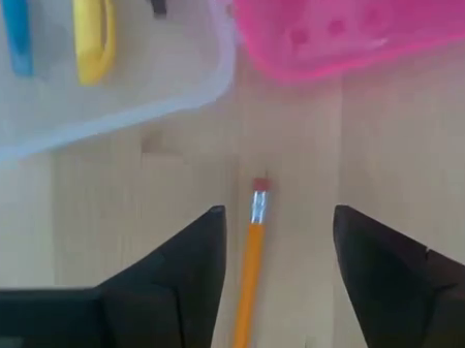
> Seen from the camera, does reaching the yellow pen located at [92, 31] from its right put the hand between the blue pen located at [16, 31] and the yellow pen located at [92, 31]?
no
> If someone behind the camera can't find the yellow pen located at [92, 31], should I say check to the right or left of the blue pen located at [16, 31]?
right
